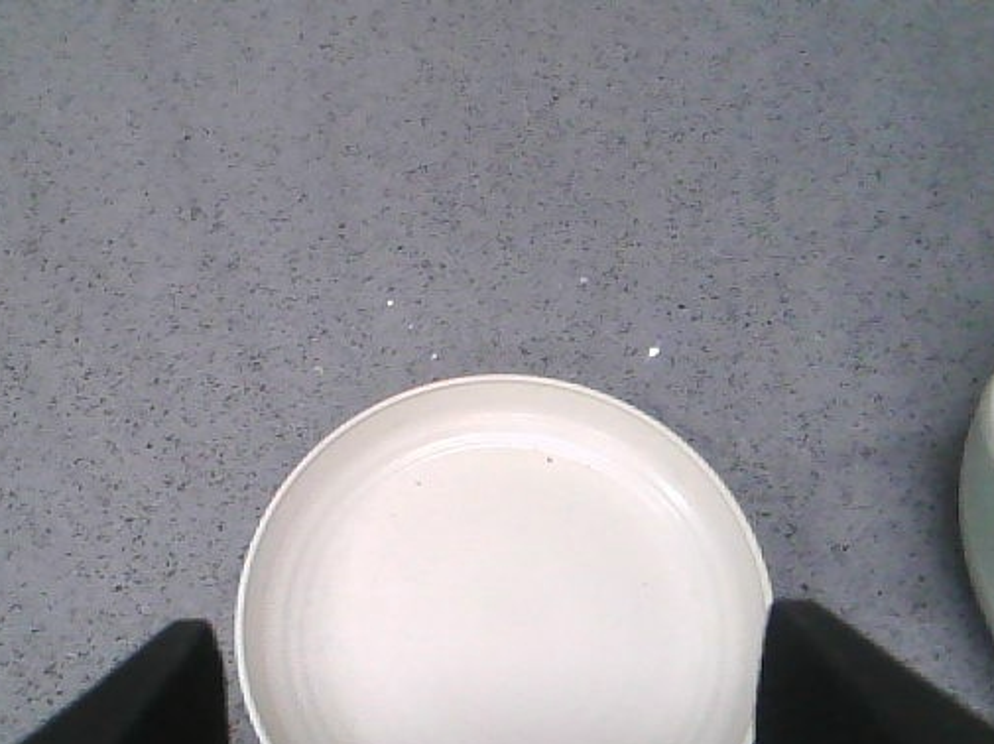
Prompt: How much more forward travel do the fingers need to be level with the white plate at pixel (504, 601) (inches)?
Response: 8.8 inches more.

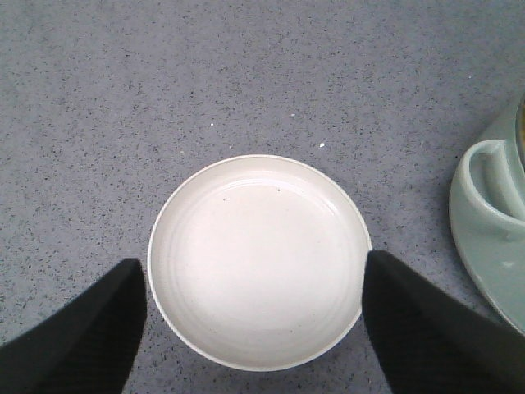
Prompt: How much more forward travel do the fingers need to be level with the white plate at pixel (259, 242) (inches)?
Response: 9.0 inches more.

